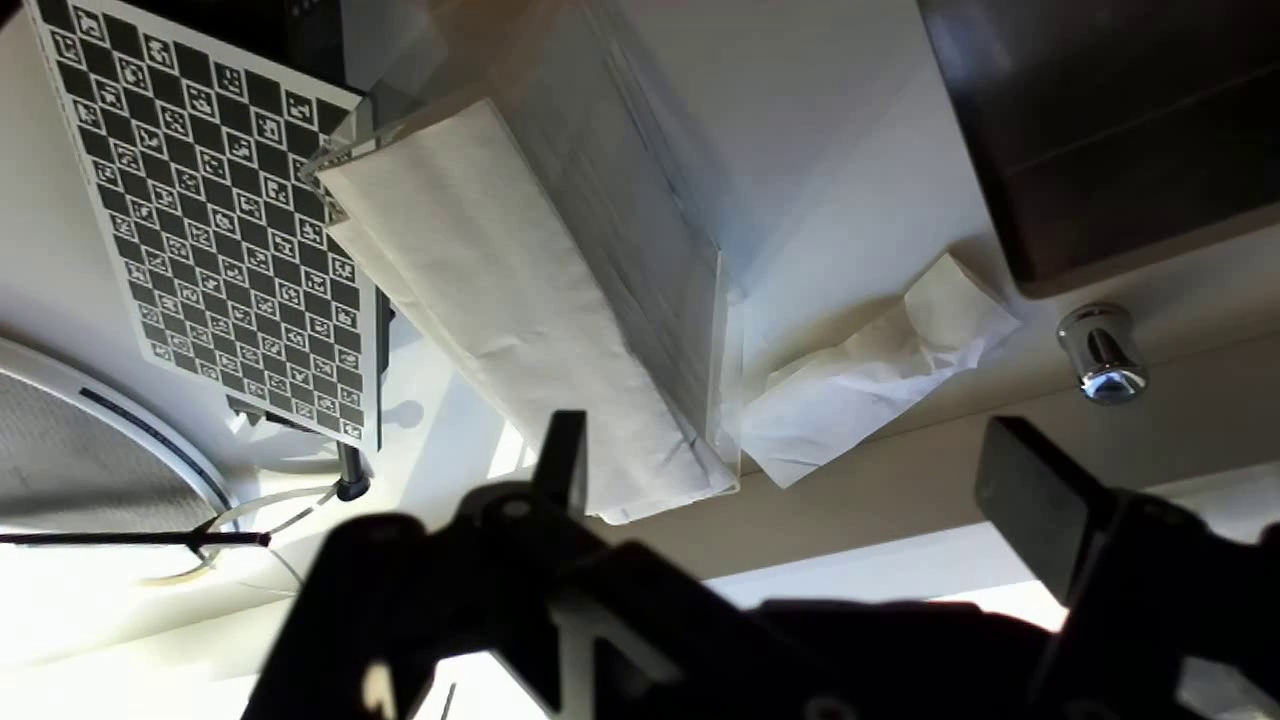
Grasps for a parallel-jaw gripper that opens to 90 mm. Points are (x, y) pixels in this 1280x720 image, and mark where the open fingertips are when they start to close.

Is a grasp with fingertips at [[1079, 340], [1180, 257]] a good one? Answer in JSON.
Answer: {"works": false, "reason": "finger_hits_object"}

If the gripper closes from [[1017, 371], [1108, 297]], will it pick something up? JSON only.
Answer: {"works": false, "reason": "misses"}

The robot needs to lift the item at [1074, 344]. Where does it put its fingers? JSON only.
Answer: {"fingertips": [[1047, 385], [1164, 322]]}

